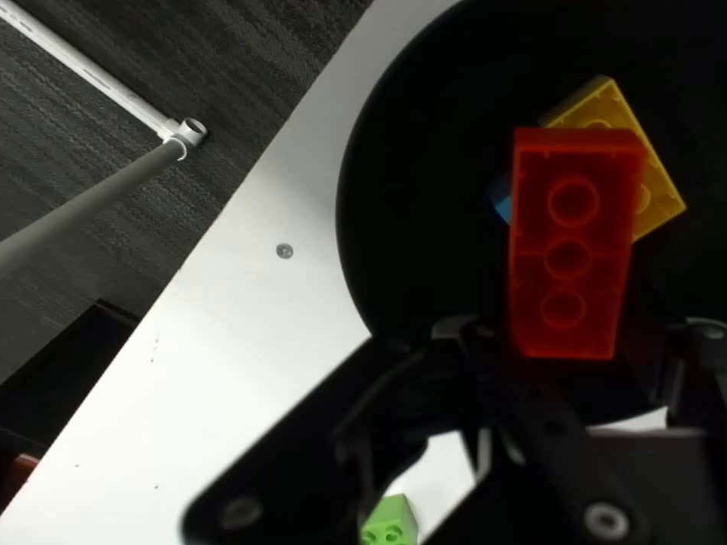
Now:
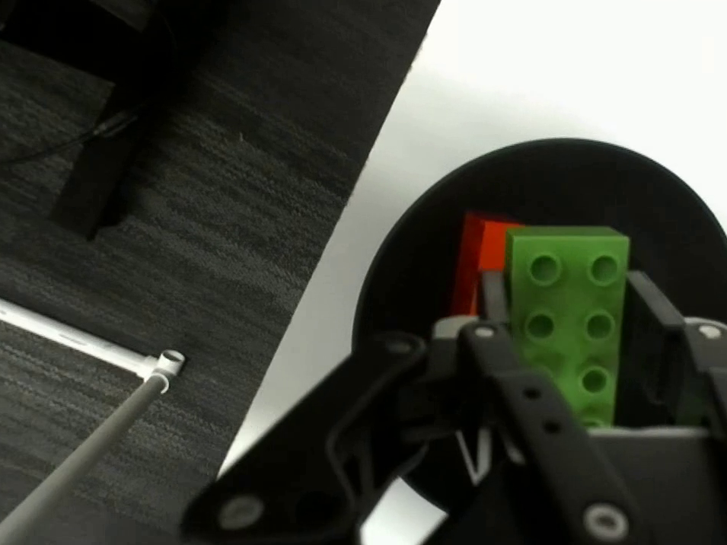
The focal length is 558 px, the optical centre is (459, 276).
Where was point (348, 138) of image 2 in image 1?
out of view
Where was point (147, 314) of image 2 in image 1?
[175, 74]
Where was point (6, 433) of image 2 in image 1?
[25, 156]
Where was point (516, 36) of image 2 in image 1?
out of view
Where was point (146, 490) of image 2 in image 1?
[153, 248]
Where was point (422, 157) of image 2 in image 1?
out of view
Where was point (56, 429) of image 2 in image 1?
[74, 166]
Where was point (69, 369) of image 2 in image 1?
[91, 109]
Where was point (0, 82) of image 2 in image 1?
out of view
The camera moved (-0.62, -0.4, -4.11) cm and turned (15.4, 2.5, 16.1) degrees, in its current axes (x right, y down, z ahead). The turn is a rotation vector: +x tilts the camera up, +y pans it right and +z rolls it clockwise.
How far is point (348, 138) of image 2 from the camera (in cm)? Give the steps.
Match in image 1: out of view, so can't triangulate
Depth ≈ 114.4 cm
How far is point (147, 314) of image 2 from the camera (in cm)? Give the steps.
Match in image 1: (175, 74)
Lens distortion: small
Corrected for the turn = (175, 74) rotated by (-15.4, -2.5, -16.1) degrees = (132, 314)
Shift in x = 132 - 147 = -15 px
Pixels from centre = 132 - 459 = -327 px
Depth = (focal length · move right - pixels from centre · move ahead) / shift = (558 · (-0.62) - (-327) · (-4.11)) / (-15) = (-345.96 - 1343.97) / (-15) = -1689.93 / (-15) = 112.7 cm
